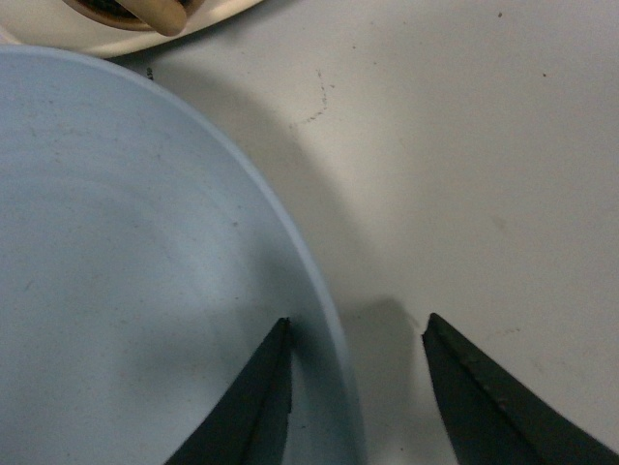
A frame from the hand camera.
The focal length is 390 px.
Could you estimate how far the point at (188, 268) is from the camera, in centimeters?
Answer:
10.9 centimeters
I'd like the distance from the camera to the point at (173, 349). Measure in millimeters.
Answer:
106 millimeters
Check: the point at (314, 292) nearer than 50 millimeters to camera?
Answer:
No
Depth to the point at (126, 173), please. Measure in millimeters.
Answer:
114 millimeters
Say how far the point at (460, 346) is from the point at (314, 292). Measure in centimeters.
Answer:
3.3 centimeters
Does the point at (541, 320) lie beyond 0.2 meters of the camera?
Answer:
No
